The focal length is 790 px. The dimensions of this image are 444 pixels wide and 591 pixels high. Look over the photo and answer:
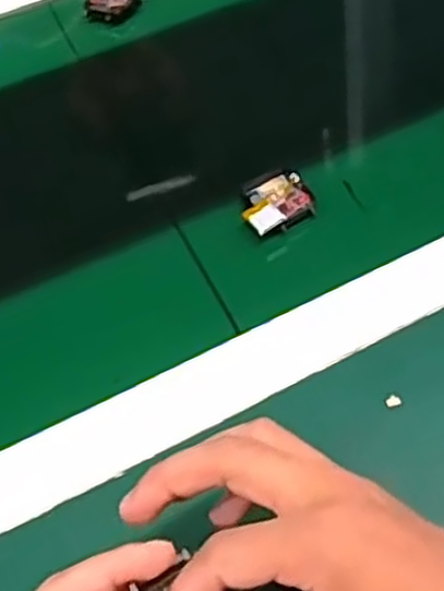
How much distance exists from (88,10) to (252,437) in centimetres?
44.6

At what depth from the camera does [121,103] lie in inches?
40.99

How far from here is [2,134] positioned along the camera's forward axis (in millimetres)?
1135

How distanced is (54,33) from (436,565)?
52.7 cm

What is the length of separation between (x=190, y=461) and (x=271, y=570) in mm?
52

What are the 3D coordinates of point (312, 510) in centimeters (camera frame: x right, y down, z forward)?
(3.3, 7.6, 29.2)

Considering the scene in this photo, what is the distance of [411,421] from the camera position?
40.1cm

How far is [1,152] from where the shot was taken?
1.15 meters

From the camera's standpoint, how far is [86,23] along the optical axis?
0.65 m

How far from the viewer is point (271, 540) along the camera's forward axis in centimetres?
28.9

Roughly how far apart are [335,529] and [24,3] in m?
0.55

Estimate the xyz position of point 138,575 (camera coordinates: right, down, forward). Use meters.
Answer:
(-0.031, 0.104, 0.313)

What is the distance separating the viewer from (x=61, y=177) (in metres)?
1.15

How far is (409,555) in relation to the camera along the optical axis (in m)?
0.28

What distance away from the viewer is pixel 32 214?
1.19m

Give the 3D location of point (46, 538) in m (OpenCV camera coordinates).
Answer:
(-0.083, 0.114, 0.399)
